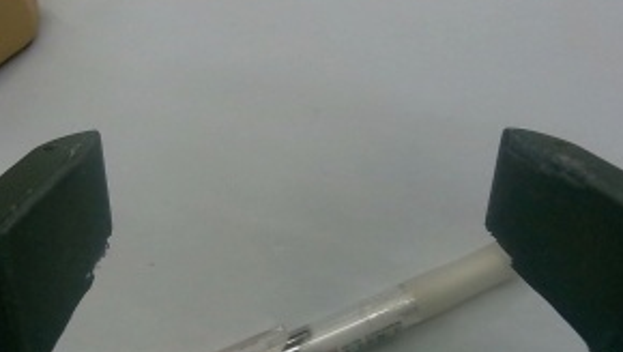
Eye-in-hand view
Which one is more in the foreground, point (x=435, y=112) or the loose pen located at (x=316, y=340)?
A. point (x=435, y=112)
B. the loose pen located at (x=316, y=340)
B
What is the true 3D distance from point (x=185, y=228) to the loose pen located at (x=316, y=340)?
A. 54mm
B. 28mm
A
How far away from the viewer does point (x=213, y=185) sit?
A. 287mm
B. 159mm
B
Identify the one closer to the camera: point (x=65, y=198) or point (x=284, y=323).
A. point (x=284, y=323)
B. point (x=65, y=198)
B
